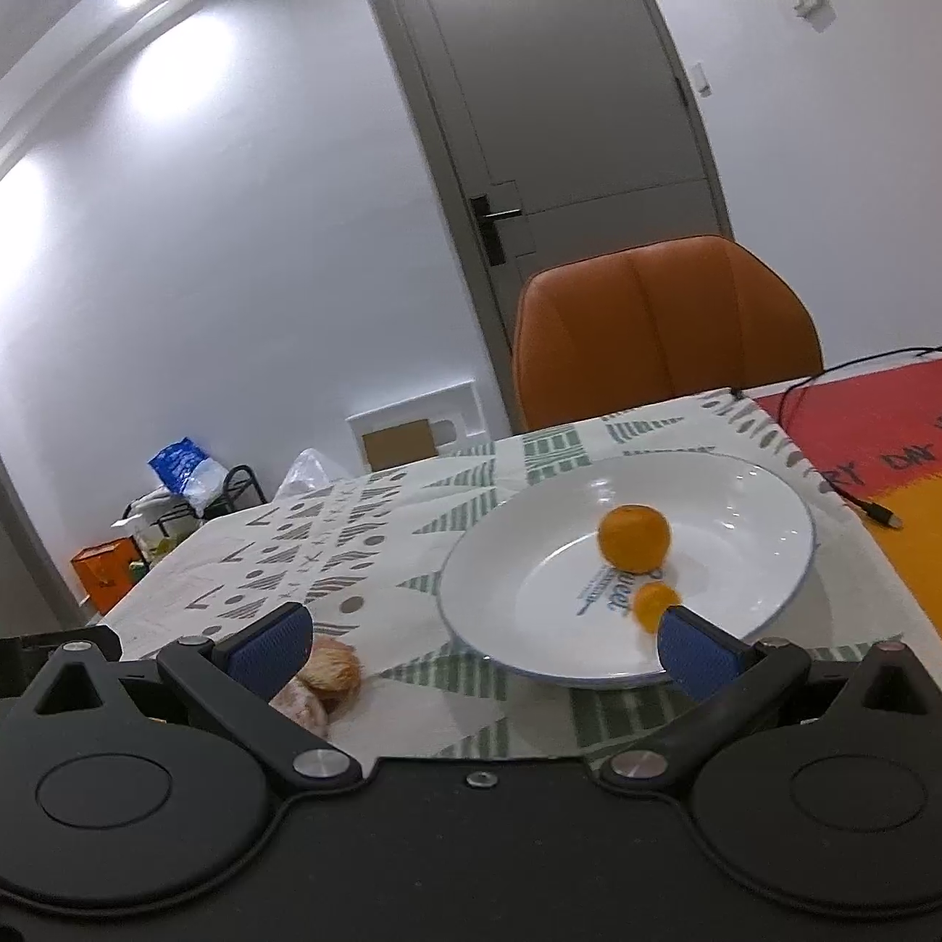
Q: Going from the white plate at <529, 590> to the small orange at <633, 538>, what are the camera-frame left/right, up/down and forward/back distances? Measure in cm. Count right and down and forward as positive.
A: (5.7, -3.4, -2.5)
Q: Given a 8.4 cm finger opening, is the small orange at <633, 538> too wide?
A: no
